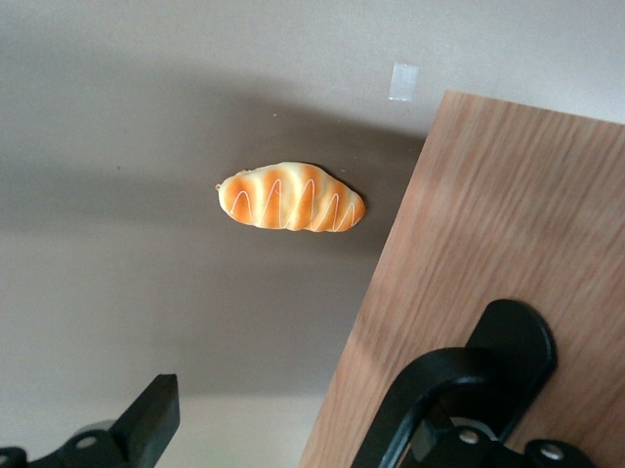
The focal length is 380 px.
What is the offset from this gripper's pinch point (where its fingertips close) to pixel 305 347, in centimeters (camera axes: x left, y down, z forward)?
(0.0, 7.6, 28.5)

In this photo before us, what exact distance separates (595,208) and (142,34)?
0.30 meters

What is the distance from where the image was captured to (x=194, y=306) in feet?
1.27

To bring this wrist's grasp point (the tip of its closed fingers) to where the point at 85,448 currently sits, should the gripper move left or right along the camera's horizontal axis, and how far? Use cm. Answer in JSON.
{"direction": "left", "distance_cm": 4.9}

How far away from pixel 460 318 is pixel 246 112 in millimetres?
247

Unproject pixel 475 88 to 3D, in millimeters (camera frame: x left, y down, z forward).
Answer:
(-151, -144, 356)

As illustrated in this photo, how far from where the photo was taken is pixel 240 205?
319 mm

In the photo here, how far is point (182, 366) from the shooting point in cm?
41.7

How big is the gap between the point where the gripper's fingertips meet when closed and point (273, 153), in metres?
0.22

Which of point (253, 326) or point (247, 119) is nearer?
point (247, 119)

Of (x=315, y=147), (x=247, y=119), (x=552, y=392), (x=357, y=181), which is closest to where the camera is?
(x=552, y=392)

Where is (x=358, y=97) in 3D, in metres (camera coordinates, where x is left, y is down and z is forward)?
(-0.038, -0.126, 0.334)

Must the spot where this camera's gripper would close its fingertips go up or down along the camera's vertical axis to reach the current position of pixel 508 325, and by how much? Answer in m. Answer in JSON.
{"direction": "up", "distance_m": 0.024}

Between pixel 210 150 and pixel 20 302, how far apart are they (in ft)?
0.73

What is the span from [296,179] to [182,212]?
0.358ft

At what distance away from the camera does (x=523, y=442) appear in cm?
12.1

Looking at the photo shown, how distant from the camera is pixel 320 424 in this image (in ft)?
0.76

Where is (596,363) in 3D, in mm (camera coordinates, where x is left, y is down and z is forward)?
(-79, 35, 106)

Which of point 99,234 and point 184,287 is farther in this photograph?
point 184,287

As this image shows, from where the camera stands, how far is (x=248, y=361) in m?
0.44

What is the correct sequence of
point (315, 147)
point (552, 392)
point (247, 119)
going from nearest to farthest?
point (552, 392) < point (247, 119) < point (315, 147)

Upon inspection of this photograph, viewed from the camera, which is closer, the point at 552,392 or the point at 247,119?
the point at 552,392

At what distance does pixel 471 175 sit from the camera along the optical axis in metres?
0.15

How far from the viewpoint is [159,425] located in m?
0.13

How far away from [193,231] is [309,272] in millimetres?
126

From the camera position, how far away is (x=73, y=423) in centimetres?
41.6

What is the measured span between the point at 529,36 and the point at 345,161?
204 mm
